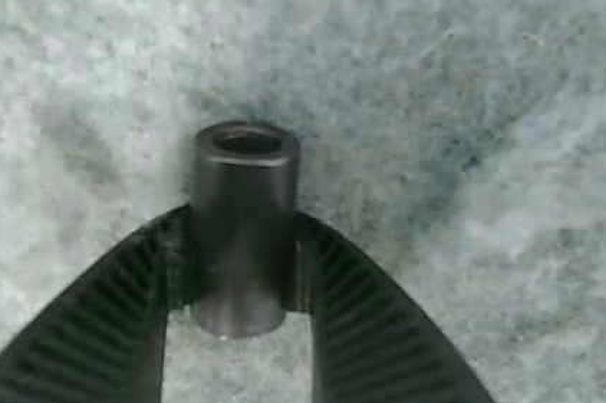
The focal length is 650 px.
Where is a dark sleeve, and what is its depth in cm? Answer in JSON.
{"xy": [246, 177], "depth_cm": 10.2}
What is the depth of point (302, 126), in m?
0.12
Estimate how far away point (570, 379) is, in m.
0.13
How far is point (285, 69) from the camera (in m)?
0.11
